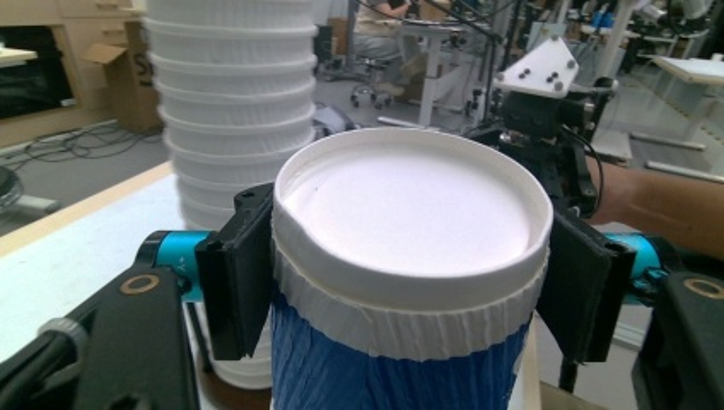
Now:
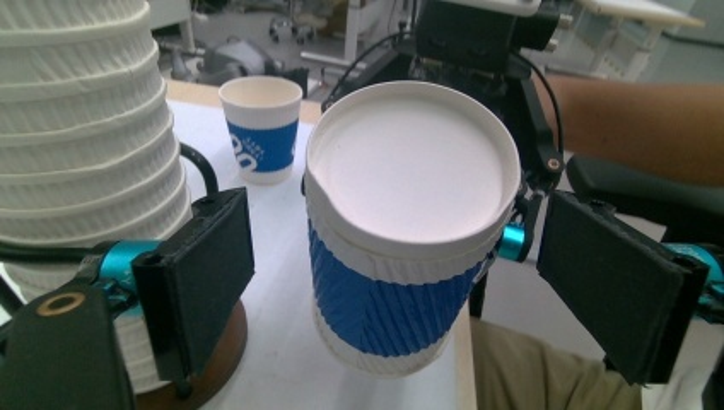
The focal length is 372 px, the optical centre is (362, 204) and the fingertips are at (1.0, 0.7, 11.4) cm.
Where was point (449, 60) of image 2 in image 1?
[522, 130]
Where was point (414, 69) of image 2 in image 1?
[502, 138]
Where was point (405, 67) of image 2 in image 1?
[496, 137]
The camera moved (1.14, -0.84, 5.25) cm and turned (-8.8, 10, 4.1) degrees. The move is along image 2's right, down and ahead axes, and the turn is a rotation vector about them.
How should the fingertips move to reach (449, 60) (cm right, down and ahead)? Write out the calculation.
Same point in image 1: (522, 130)
Lens distortion: small
Without the rotation = (522, 130) rotated by (8.8, -10, -4.1) degrees = (447, 65)
Disparity in y = 65 - 60 = 5 px, too small to triangulate
Depth ≈ 17.6 cm
Right of the camera = (x - centre x) × depth / focal length = (449 - 362) × 17.6 / 372 = 4.1 cm
Down from the camera = (y - centre y) × depth / focal length = (60 - 204) × 17.6 / 372 = -6.8 cm
Offset = (right, down, depth) - fingertips = (4.1, -6.8, 17.6) - (1.0, 0.7, 11.4) = (3.1, -7.5, 6.2) cm
Between the fingers? no
